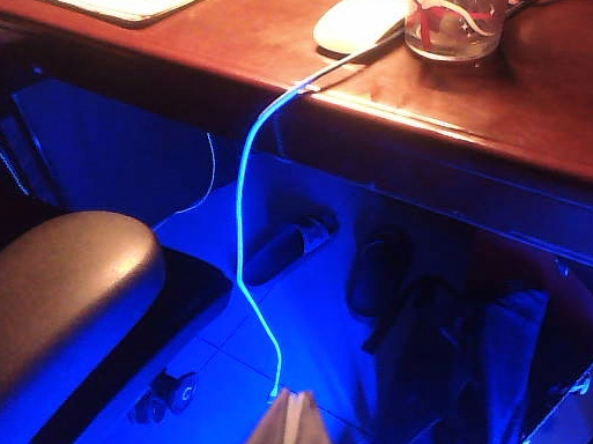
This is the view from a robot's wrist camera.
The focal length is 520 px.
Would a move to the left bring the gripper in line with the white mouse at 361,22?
Nope.
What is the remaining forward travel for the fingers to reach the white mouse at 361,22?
37 centimetres.
